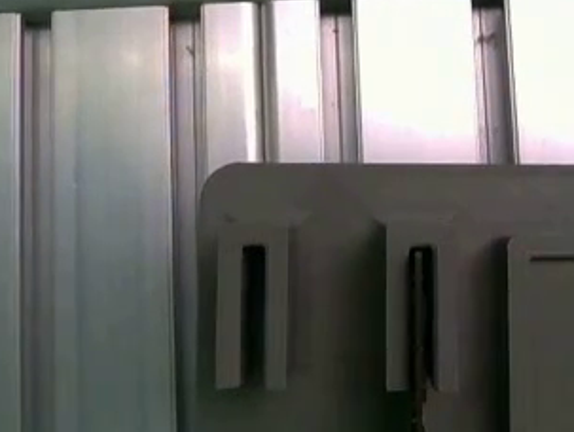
Query: What's the 3D distance the spot at pixel x=370, y=309 to the ram at x=421, y=319?
Result: 0.8 inches
Query: Assess if the spot at pixel x=14, y=192 is at a larger distance from the camera than the ram at x=421, y=319.
Result: yes
Query: For this image, is the spot at pixel x=275, y=243 less than 3 inches away from the camera?
Result: no
Query: what depth is the spot at pixel x=438, y=137 at
Result: 7.4 inches
Query: Please give distance of the spot at pixel x=357, y=135 from the spot at pixel x=453, y=372.
Result: 2.5 inches
Query: What is the depth value of the spot at pixel x=506, y=323?
Result: 6.8 inches
